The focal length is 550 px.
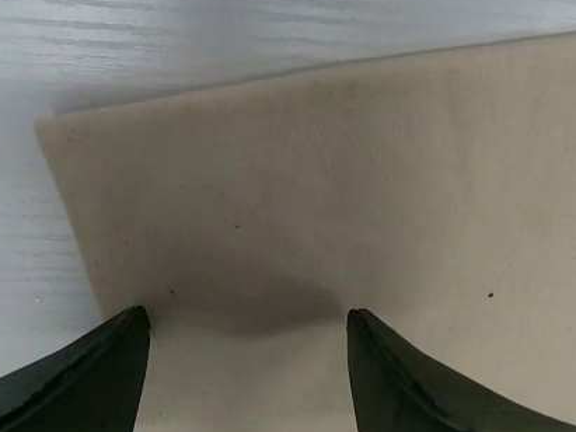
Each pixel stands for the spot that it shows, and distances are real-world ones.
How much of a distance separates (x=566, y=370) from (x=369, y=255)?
0.268 ft

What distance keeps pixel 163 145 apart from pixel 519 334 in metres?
0.12

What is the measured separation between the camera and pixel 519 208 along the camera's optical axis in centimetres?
15.0

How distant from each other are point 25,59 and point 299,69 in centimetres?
6.1

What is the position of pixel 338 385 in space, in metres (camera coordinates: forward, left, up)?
(0.166, -0.015, -0.052)

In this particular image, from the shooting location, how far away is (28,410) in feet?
0.25

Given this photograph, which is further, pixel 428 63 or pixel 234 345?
pixel 234 345

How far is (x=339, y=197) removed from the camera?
0.14 m

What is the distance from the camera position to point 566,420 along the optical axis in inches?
7.26

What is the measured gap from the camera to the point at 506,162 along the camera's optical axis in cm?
14.4

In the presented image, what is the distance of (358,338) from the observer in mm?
128

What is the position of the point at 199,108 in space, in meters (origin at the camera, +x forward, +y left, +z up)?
(0.130, 0.021, 0.025)

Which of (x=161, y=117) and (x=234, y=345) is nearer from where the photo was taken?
(x=161, y=117)

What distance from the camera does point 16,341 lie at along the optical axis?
14.9cm

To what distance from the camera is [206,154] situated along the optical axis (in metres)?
0.14

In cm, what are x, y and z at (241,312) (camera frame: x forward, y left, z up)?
(15.3, 1.3, -2.7)

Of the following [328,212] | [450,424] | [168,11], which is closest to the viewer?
[450,424]

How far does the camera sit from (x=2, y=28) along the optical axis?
4.67 inches

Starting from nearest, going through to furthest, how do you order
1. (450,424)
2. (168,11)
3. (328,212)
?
(450,424)
(168,11)
(328,212)

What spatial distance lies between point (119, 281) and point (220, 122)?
51 millimetres

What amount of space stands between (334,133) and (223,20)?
0.120 ft

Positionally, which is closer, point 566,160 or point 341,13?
point 341,13

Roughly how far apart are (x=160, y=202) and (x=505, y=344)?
11.1cm
